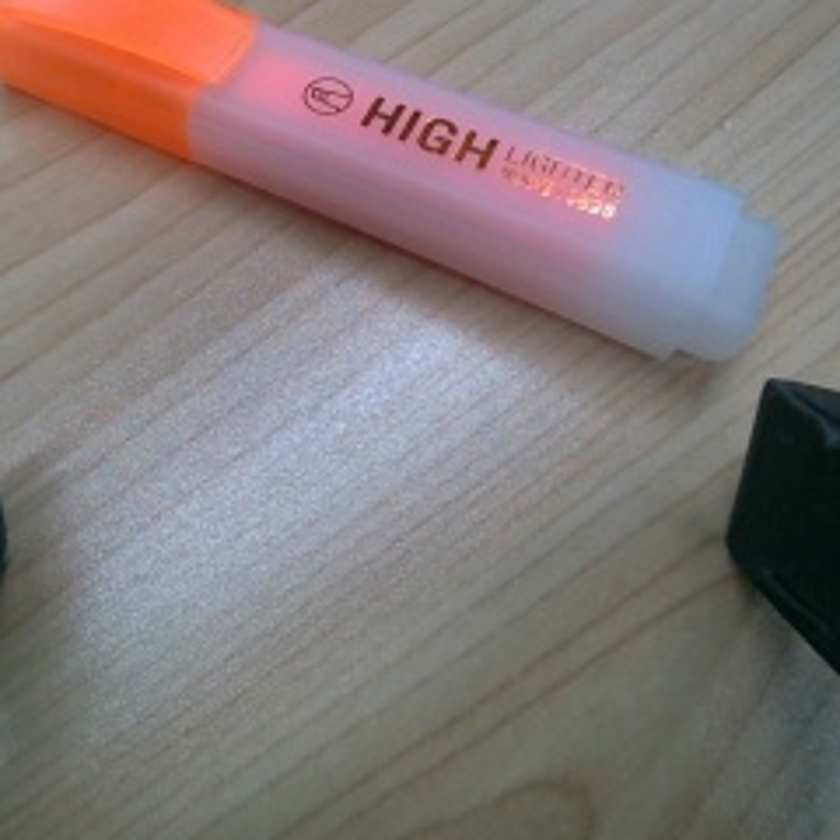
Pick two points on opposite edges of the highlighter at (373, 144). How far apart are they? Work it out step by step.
Real size ~ 2.2 cm
Opposite edges: (346, 221), (400, 73)
Size in pixels = sqrt((400 - 346)**2 + (221 - 73)**2) = 158 px
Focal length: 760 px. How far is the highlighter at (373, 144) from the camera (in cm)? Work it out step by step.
Depth = focal length * real size / size in pixels = 760 * 2.2 / 158 = 10.6 cm
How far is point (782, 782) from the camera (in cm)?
8.6
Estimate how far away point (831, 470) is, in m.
0.072
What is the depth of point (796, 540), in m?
0.077
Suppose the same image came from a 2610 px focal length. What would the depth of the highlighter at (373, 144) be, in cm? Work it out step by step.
Depth = focal length * real size / size in pixels = 2610 * 2.2 / 158 = 36.3 cm
